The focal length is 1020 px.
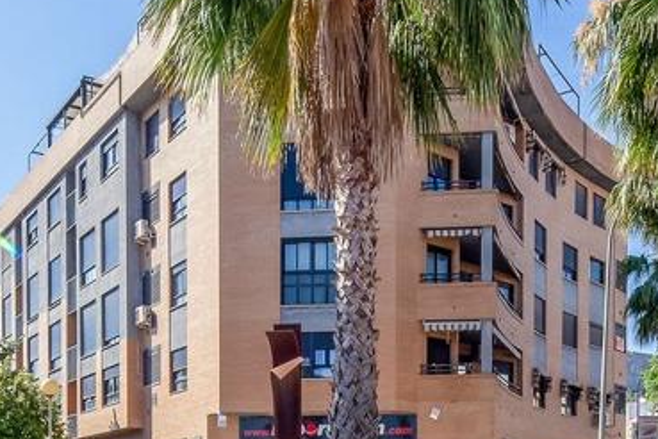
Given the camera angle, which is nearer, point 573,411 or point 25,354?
point 573,411

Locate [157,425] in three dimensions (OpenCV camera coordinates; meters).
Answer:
(-5.82, 7.06, 35.53)

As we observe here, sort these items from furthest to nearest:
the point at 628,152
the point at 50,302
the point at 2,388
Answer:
the point at 50,302 → the point at 2,388 → the point at 628,152

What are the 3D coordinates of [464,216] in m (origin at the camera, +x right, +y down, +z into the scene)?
(4.13, -0.09, 30.95)

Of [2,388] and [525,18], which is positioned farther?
[2,388]

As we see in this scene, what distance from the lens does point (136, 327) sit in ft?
125

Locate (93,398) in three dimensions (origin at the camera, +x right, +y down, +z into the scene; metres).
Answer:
(-9.36, 7.19, 41.87)

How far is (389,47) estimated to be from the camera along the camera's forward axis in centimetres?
1217

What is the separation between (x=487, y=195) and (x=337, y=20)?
20264 millimetres

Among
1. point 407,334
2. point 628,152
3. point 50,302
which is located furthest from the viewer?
point 50,302

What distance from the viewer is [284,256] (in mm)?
31291

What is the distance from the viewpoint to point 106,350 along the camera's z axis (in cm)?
4064

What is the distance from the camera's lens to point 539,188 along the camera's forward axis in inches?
1555

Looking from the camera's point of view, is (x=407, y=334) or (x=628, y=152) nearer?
(x=628, y=152)

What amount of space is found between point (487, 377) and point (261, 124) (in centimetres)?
1965

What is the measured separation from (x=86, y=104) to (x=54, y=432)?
1355 centimetres

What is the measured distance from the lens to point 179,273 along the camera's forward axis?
34.8 metres

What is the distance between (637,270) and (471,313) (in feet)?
17.3

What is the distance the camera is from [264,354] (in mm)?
30972

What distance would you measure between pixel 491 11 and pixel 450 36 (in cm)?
129

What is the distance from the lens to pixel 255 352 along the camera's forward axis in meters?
31.0

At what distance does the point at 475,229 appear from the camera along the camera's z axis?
101 feet

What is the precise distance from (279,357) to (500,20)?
6.23 meters
